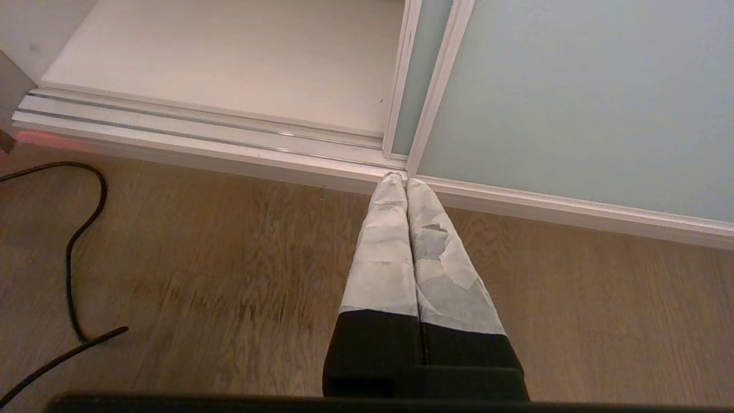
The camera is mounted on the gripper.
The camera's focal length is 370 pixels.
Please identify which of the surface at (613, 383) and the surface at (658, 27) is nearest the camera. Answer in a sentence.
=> It looks like the surface at (658, 27) is nearer.
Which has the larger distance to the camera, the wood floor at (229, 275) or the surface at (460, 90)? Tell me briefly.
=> Looks like the wood floor at (229, 275).
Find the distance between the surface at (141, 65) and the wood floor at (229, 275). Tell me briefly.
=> Around 490 mm, point to point.
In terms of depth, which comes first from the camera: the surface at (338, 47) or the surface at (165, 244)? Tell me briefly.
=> The surface at (165, 244), it seems.
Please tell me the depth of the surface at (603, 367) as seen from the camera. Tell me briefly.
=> Approximately 681 mm.
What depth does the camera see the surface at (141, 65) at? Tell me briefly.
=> Maybe 780 mm.
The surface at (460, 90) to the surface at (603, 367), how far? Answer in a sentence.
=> It comes to 581 mm.
